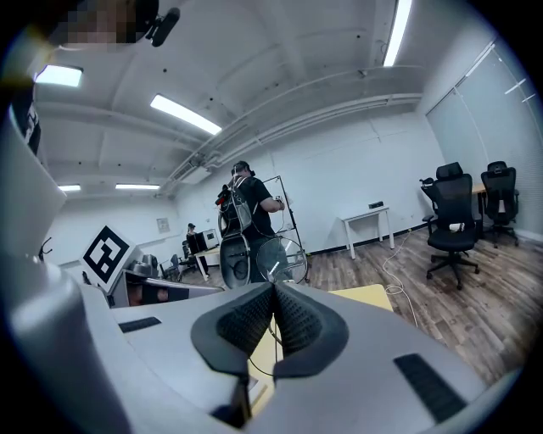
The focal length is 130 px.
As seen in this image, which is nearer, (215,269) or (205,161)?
(205,161)

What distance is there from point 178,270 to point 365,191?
5741 millimetres

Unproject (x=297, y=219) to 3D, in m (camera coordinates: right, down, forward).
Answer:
(0.551, 0.044, 2.989)

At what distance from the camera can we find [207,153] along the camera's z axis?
3.057 m

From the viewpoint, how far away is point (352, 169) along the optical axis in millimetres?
2481

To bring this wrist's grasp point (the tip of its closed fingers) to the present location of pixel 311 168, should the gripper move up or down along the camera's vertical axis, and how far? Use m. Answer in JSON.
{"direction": "up", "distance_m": 1.201}

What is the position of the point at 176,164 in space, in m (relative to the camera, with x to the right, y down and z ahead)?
(-2.910, -1.588, 3.133)

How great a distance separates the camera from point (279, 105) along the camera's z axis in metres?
2.318

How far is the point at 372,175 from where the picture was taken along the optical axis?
2.325 metres

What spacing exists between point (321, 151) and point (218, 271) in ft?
13.639

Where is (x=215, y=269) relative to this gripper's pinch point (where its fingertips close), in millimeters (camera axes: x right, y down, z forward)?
(-1776, 1545, 3507)

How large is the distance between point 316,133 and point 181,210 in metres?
5.135

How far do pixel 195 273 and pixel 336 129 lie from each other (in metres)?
5.675

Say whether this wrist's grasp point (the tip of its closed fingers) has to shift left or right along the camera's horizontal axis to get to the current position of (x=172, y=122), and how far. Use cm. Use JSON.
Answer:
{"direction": "left", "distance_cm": 206.7}

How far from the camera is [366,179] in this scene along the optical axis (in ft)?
7.821

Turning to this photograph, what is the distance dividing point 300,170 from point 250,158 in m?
1.406

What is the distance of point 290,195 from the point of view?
3.001 m

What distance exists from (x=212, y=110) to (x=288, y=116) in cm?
171.7

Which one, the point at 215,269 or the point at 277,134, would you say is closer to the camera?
the point at 277,134

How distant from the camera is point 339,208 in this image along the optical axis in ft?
8.706

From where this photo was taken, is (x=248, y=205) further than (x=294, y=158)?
No

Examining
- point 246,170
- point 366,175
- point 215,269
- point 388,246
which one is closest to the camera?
point 246,170

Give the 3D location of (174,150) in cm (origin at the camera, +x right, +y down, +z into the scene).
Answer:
(-255.4, -174.1, 259.6)

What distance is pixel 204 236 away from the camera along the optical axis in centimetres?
288.6

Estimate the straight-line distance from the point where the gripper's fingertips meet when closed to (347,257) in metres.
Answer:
2.697

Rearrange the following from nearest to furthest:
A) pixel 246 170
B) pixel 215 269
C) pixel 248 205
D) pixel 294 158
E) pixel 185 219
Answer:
pixel 248 205 → pixel 246 170 → pixel 294 158 → pixel 215 269 → pixel 185 219

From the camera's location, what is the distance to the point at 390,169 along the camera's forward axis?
2.150 metres
